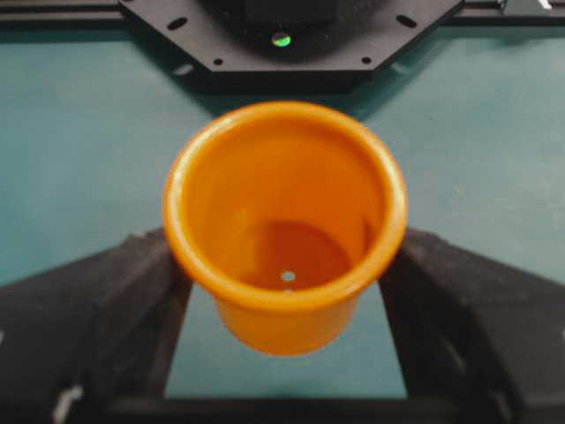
the surface at <113, 212> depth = 22.1 centimeters
farther object (the surface at <106, 207> | the surface at <371, 366>) = the surface at <106, 207>
depth of the surface at <151, 277> = 10.8 centimeters
true distance the surface at <224, 51> to the surface at <113, 212> = 8.2 centimeters
the surface at <224, 51> camera depth = 23.7 centimeters
